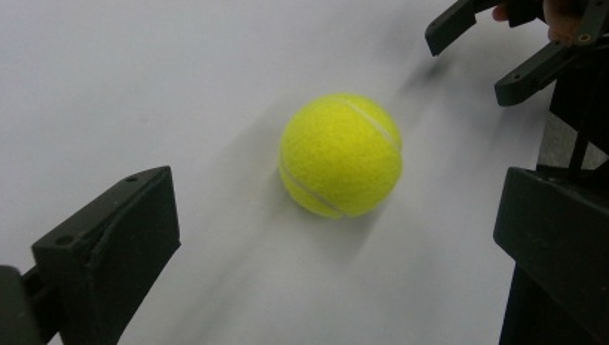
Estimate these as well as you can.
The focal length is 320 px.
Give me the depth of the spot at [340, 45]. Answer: The estimated depth of the spot at [340, 45] from the camera is 0.269 m.
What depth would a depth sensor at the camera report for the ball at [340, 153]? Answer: The estimated depth of the ball at [340, 153] from the camera is 0.146 m.
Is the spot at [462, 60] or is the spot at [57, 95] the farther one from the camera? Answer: Between the spot at [462, 60] and the spot at [57, 95], the object deeper in the scene is the spot at [462, 60].
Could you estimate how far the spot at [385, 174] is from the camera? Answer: From where the picture was taken, the spot at [385, 174] is about 0.154 m away.
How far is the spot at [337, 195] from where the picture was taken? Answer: Relative to the camera, the spot at [337, 195] sits at a depth of 0.152 m.
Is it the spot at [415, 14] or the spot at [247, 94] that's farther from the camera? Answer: Of the spot at [415, 14] and the spot at [247, 94], the more distant from the viewpoint is the spot at [415, 14].
